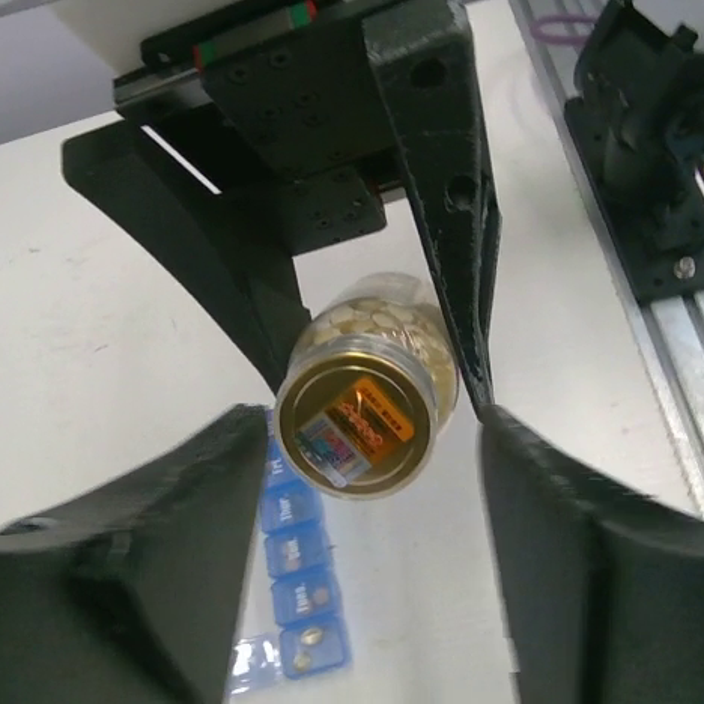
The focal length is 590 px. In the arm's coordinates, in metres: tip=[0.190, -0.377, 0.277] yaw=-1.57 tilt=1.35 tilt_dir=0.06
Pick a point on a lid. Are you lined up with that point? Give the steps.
Lid: pixel (355, 414)
Going straight down, the gripper lands at: (371, 420)
Error right in the picture ~ -0.001 m
Error up in the picture ~ -0.001 m
Picture right, in the arm's axes = (cos(yaw), sin(yaw)) = (cos(-1.57), sin(-1.57)) = (0.001, -1.000)
Picture up, in the arm's axes = (-sin(yaw), cos(yaw)) = (1.000, 0.001)
Move = error right * picture right + error up * picture up = -0.001 * (0.001, -1.000) + (-0.001) * (1.000, 0.001) = (-0.001, 0.001) m
Goal = tip + move = (0.190, -0.377) + (-0.001, 0.001) = (0.189, -0.376) m
Length of the move = sqrt((-0.001)**2 + 0.001**2) = 0.001 m
Lined up (within 0.02 m)? 0.001 < 0.02, so yes
